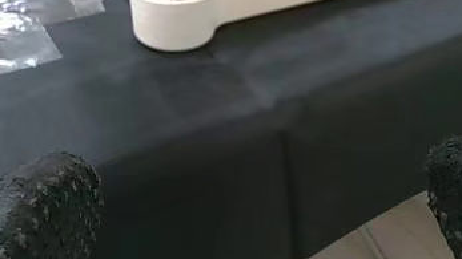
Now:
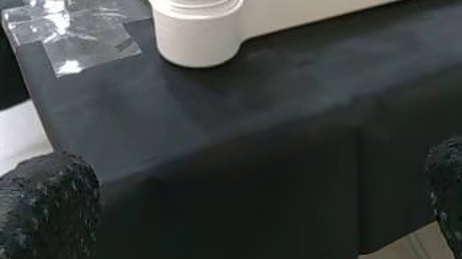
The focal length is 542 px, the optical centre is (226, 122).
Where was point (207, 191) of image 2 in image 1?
[123, 202]
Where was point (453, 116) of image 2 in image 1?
[377, 115]
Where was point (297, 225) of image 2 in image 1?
[222, 230]
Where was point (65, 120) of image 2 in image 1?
out of view
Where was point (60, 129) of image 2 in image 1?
out of view
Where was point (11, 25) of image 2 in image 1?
out of view
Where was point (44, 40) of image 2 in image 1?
out of view
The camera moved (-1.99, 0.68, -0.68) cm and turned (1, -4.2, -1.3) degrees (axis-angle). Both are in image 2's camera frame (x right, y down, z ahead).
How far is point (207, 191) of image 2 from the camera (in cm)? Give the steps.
In image 1: (123, 202)
Lens distortion: small
Corrected for the turn = (123, 202) rotated by (-1, 4.2, 1.3) degrees = (162, 209)
Parallax in x = 162 − 207 = -45 px
Pixels from centre = 162 − 226 = -64 px
Depth = (focal length × move right − pixels from centre × move ahead) / parallax = (542 × (-1.99) − (-64) × (-0.68)) / (-45) = (-1078.58 − 43.52) / (-45) = -1122.1 / (-45) = 24.9 cm
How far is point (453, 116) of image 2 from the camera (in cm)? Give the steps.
In image 1: (377, 115)
Lens distortion: small
Corrected for the turn = (377, 115) rotated by (-1, 4.2, 1.3) degrees = (421, 128)
Parallax in x = 421 − 453 = -32 px
Pixels from centre = 421 − 226 = 195 px
Depth = (focal length × move right − pixels from centre × move ahead) / parallax = (542 × (-1.99) − 195 × (-0.68)) / (-32) = (-1078.58 − (-132.6)) / (-32) = -945.98 / (-32) = 29.6 cm
